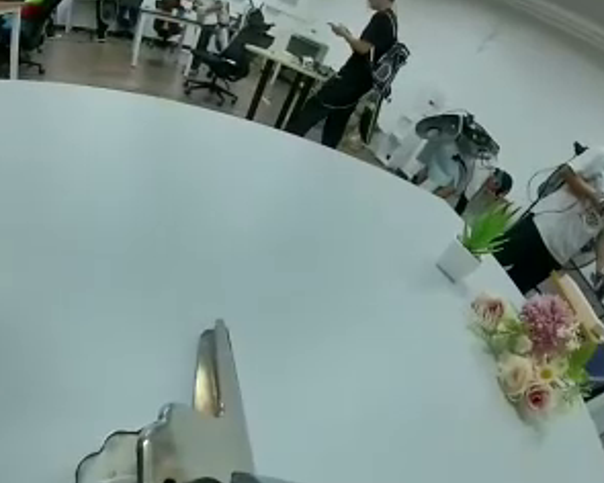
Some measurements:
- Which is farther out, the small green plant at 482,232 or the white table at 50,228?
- the small green plant
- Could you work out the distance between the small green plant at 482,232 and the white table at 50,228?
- 46.6 cm
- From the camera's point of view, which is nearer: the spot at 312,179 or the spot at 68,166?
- the spot at 68,166
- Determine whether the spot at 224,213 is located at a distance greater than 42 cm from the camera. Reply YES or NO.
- NO
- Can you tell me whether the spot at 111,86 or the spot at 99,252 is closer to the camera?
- the spot at 99,252
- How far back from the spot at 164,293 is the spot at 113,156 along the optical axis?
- 9.0 cm
